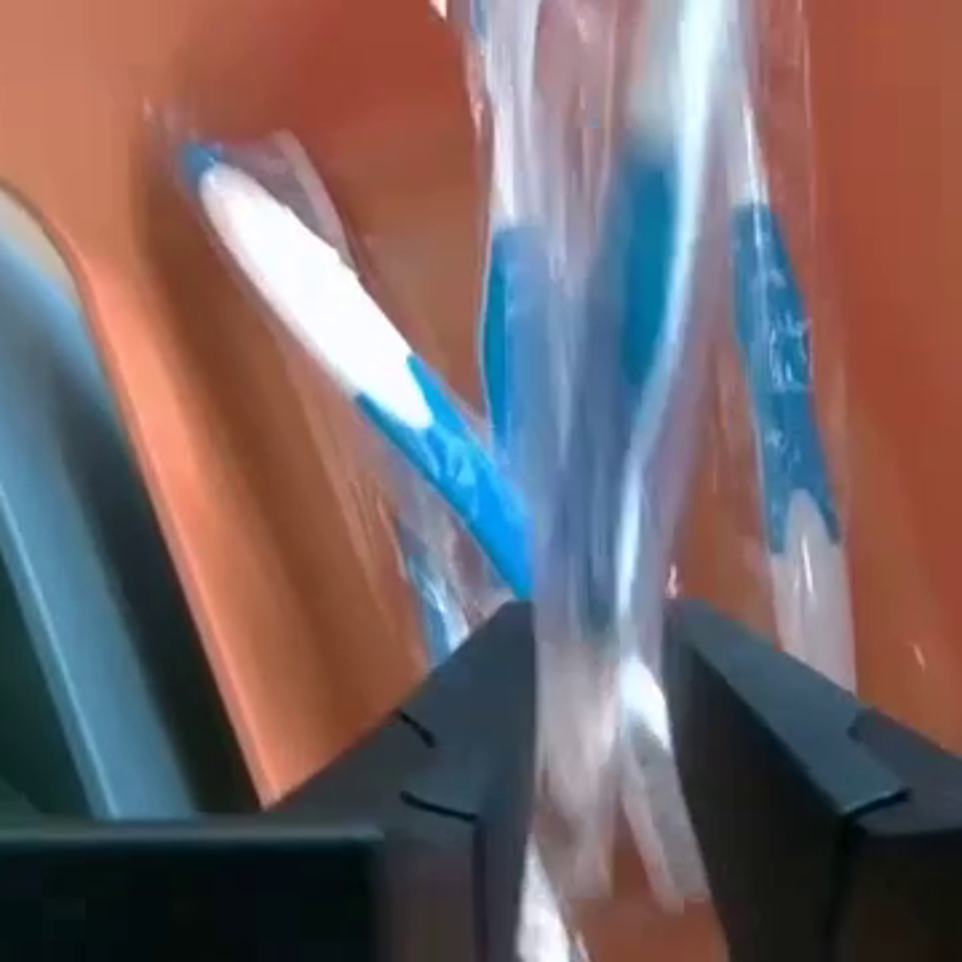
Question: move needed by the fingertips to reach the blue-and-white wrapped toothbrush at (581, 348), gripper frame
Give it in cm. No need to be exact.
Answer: To get to the blue-and-white wrapped toothbrush at (581, 348): 0 centimeters left, 3 centimeters up and 2 centimeters forward.

